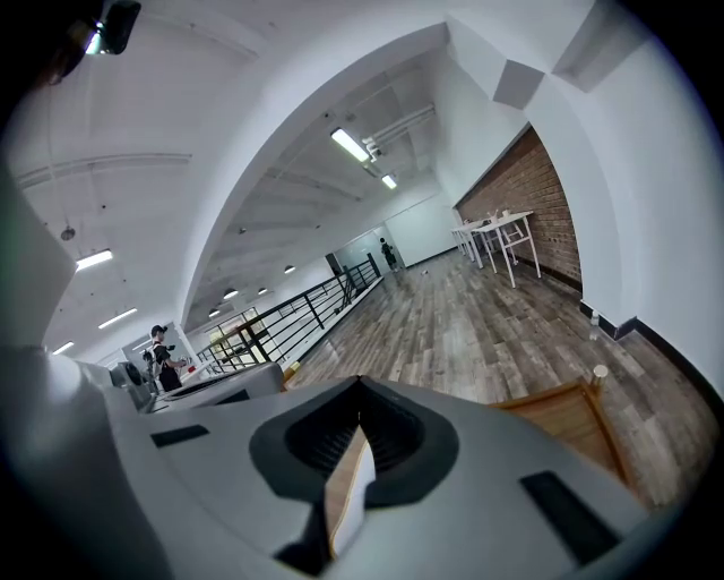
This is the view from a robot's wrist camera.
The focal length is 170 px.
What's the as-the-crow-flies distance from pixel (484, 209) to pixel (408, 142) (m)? About 2.20 metres
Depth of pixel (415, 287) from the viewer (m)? About 3.62 metres
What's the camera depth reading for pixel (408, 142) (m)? About 2.98 metres
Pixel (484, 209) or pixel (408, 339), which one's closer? Pixel (408, 339)
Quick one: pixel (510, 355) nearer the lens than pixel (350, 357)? Yes
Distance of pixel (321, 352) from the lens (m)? About 2.65 metres
